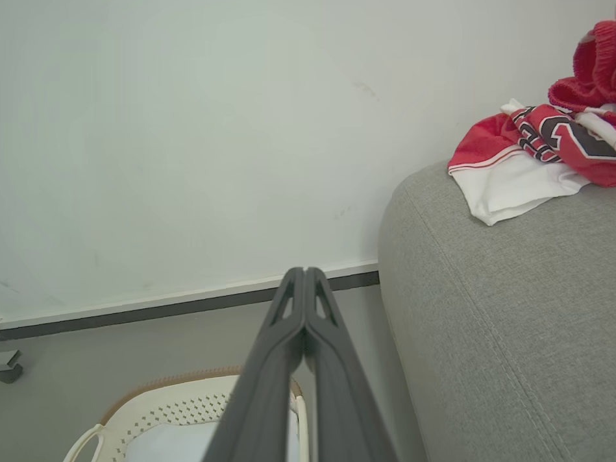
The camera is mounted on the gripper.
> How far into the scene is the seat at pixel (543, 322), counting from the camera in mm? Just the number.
210
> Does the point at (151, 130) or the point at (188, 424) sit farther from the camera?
point at (151, 130)
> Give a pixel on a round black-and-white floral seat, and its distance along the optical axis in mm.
no round black-and-white floral seat in view
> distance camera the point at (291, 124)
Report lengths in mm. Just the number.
562
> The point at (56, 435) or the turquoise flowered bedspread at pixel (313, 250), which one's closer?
turquoise flowered bedspread not found
